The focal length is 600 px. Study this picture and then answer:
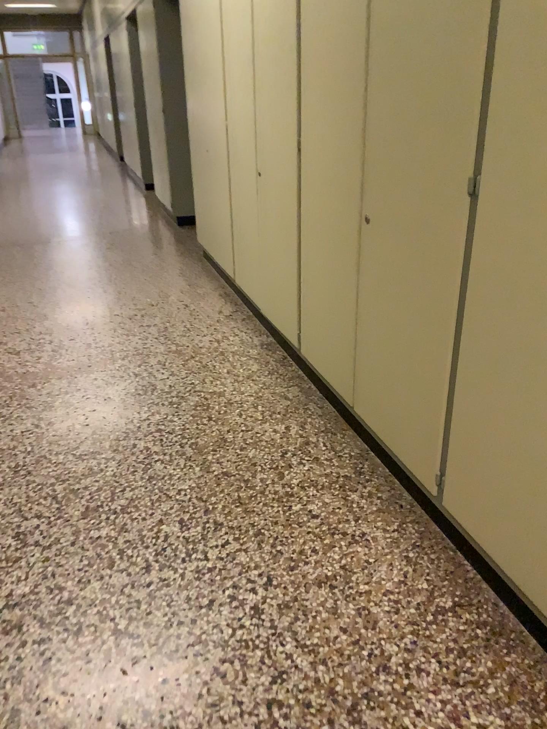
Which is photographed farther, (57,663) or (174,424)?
(174,424)

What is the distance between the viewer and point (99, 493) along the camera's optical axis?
7.59 ft

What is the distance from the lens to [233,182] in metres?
3.82

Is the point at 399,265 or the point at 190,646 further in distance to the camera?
the point at 399,265

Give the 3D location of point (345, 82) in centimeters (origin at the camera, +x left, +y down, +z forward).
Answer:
(-27, -100, 221)

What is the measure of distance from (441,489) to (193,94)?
3910 millimetres

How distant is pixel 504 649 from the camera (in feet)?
5.37

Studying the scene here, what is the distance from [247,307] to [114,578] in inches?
96.1

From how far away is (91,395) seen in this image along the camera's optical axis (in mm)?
3045

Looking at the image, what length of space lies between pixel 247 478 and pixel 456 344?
1025 millimetres

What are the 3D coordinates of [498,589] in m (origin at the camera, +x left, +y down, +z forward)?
(-0.65, 0.67, 1.74)

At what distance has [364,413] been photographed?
2.45 meters

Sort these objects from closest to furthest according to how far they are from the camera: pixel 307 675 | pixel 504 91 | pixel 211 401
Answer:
pixel 504 91 → pixel 307 675 → pixel 211 401

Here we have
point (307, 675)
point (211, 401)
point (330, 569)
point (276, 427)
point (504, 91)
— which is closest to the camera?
point (504, 91)

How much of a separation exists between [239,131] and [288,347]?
51.7 inches

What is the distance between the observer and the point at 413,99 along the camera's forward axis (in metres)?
1.78

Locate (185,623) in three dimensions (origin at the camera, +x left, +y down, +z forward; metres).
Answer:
(0.25, 0.77, 1.74)

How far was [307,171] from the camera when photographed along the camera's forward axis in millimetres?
2627

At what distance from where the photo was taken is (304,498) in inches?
88.4

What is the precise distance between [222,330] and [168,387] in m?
0.79

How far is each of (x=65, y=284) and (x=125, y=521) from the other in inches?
113

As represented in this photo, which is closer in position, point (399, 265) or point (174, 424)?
point (399, 265)

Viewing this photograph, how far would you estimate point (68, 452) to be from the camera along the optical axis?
258 cm
